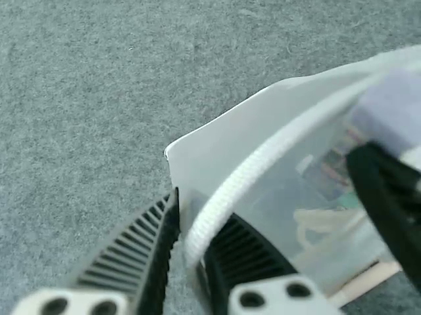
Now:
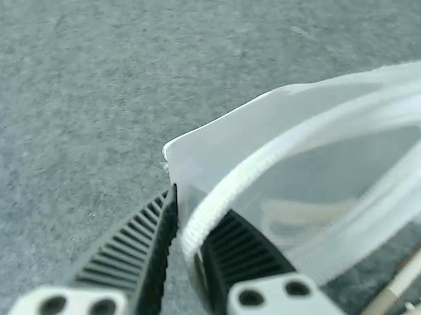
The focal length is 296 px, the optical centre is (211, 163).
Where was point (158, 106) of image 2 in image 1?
[123, 115]
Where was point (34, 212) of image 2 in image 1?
[20, 243]
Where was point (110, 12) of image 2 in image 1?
[59, 31]
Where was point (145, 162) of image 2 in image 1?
[120, 172]
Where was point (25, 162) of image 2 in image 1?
[3, 195]
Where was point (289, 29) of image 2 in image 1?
[237, 14]
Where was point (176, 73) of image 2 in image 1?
[135, 78]
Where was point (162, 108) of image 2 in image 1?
[127, 116]
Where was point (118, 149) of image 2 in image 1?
[91, 165]
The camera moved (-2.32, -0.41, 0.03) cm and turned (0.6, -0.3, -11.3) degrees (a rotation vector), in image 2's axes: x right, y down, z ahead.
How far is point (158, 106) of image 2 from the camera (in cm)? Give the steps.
In image 1: (123, 115)
Lens distortion: small
With the camera's turn undone = (123, 115) rotated by (-0.6, 0.3, 11.3) degrees = (136, 102)
Parallax in x = 136 - 158 = -22 px
Pixels from centre = 136 - 211 = -75 px
Depth = (focal length × move right - pixels from centre × move ahead) / parallax = (296 × (-2.32) - (-75) × 0.03) / (-22) = (-686.72 - (-2.25)) / (-22) = -684.47 / (-22) = 31.1 cm
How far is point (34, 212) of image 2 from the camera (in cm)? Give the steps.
In image 1: (20, 243)
Lens distortion: small
With the camera's turn undone = (20, 243) rotated by (-0.6, 0.3, 11.3) degrees = (10, 207)
Parallax in x = 10 - 34 = -24 px
Pixels from centre = 10 - 211 = -201 px
Depth = (focal length × move right - pixels from centre × move ahead) / parallax = (296 × (-2.32) - (-201) × 0.03) / (-24) = (-686.72 - (-6.03)) / (-24) = -680.69 / (-24) = 28.4 cm
